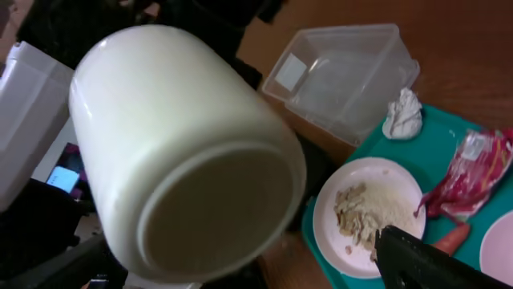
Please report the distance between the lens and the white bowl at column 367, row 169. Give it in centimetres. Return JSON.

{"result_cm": 44.4}

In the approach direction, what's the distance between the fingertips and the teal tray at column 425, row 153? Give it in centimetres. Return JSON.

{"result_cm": 27.6}

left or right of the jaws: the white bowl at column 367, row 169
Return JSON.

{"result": "right"}

